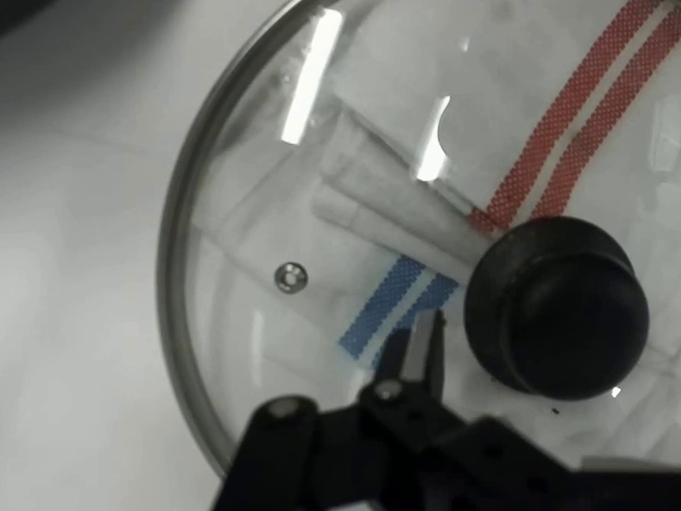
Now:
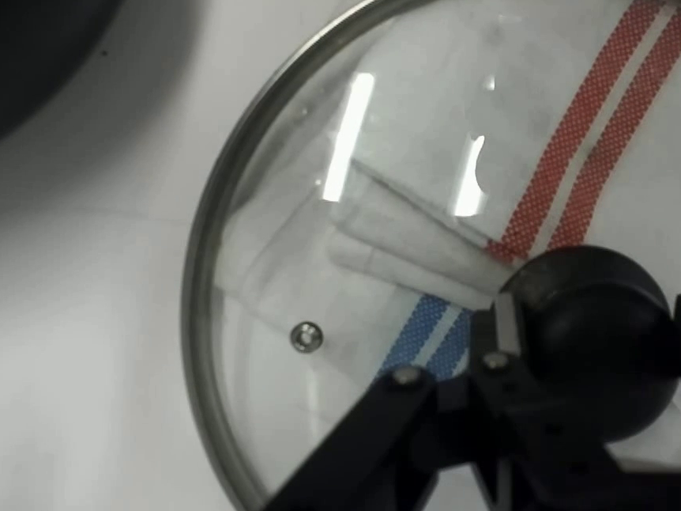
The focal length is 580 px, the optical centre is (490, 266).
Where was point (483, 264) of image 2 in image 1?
[463, 231]
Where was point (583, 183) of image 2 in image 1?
[567, 164]
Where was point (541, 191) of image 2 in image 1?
[528, 167]
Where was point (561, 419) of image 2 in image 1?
on the gripper
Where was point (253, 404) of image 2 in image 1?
[219, 346]
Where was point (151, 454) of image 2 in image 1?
[108, 387]
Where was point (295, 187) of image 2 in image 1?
[285, 134]
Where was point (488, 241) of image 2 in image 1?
[473, 209]
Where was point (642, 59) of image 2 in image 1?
[631, 56]
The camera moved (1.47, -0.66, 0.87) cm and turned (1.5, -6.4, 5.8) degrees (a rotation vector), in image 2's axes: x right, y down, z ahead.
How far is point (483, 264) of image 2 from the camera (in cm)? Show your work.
Same point in image 1: (463, 231)
Lens distortion: small
With the camera's turn undone = (463, 231) rotated by (-1.5, 6.4, -5.8) degrees = (525, 246)
Disparity in x = 525 − 483 = 42 px
Pixels from centre = 525 − 490 = 35 px
Depth = (focal length × move right − pixels from centre × move ahead) ÷ disparity = (580 × 1.47 − 35 × 0.87) ÷ 42 = (852.6 − 30.45) ÷ 42 = 822.15 ÷ 42 = 19.6 cm
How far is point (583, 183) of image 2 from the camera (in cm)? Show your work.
Same point in image 1: (567, 164)
Lens distortion: small
With the camera's turn undone = (567, 164) rotated by (-1.5, 6.4, -5.8) degrees = (623, 167)
Disparity in x = 623 − 583 = 40 px
Pixels from centre = 623 − 490 = 133 px
Depth = (focal length × move right − pixels from centre × move ahead) ÷ disparity = (580 × 1.47 − 133 × 0.87) ÷ 40 = (852.6 − 115.71) ÷ 40 = 736.89 ÷ 40 = 18.4 cm
